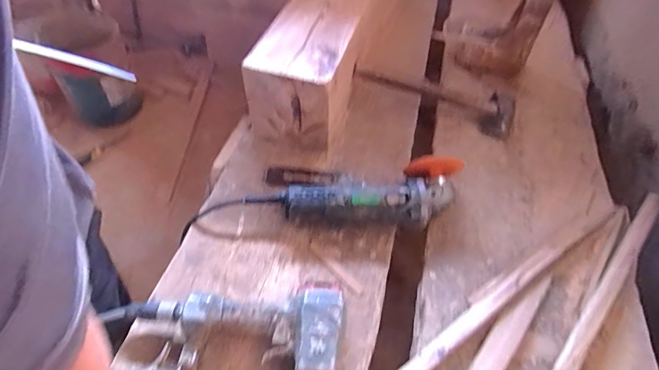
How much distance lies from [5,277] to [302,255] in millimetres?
450

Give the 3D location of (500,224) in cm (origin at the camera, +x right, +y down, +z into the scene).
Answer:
(27.9, 6.5, 63.5)

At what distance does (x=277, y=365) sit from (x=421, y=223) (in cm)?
28.6

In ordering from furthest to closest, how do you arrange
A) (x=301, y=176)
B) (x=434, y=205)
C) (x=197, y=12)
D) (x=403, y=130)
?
(x=197, y=12)
(x=403, y=130)
(x=301, y=176)
(x=434, y=205)

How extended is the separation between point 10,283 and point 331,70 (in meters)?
0.55

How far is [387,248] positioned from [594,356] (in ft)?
0.96

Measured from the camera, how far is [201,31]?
2135 mm

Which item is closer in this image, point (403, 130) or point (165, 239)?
point (403, 130)

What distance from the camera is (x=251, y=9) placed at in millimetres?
1883

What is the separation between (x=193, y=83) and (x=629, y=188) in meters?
1.93

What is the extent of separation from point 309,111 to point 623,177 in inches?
26.46

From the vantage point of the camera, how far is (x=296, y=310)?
47.0 cm

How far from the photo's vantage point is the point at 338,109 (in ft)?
2.65

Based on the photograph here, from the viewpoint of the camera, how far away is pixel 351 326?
1.688 ft

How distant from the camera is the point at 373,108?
80.7 cm

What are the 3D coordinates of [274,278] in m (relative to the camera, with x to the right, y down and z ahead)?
(-0.078, 0.134, 0.557)

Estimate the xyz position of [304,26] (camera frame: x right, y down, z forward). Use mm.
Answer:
(-47, -300, 737)

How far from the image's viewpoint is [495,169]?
71.3cm

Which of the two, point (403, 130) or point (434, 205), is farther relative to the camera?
point (403, 130)

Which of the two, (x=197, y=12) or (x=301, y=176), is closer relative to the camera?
(x=301, y=176)

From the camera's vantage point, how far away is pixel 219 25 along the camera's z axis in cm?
203.1

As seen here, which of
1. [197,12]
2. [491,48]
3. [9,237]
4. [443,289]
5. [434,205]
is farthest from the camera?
[197,12]

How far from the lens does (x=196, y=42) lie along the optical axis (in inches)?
85.76
